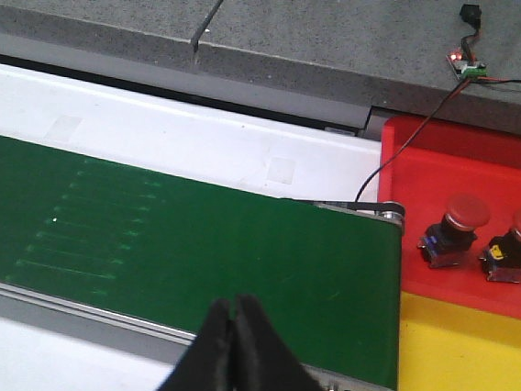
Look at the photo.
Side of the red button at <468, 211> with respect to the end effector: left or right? right
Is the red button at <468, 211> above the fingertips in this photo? yes
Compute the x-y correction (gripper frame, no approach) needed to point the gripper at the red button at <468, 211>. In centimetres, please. 21.0 right / 7.1 down
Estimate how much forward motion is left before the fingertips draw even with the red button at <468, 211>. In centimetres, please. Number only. 27.5
